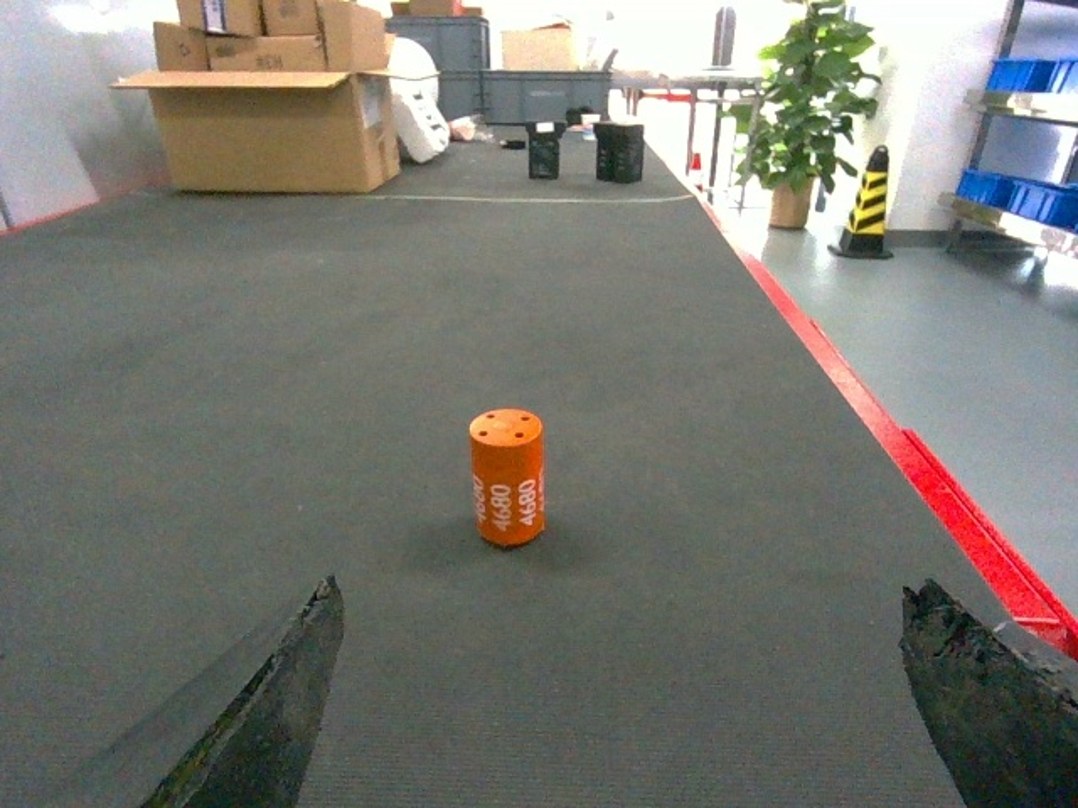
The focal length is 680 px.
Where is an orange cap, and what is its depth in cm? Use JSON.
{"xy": [507, 477], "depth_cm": 40.3}
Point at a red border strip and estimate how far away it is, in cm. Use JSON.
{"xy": [944, 489], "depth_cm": 48.0}
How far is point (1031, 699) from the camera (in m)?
0.073
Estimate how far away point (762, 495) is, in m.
0.484
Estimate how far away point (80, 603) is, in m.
0.387
